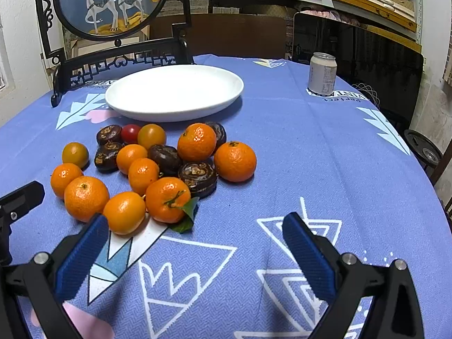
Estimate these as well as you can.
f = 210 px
If the aim is to nudge the drink can at [322, 63] so it ends up further from the mandarin at [197, 141], should the gripper contact the drink can at [322, 63] on its left or right side from the camera's perspective? left
Suppose a fan blew on the black carved stand at [74, 72] from the side that faces the centre of the picture. Which way would it get pushed, left or right? left
To centre the black carved stand at [74, 72], which direction would be counterproductive to pan, right or left? right
From the camera's viewpoint, would 'go right of the red tomato at [129, 132]' be a good hint for finding the mandarin at [197, 141]? yes
If the drink can at [322, 63] must end up exactly halfway across the photo, which way does it travel, right or left? left
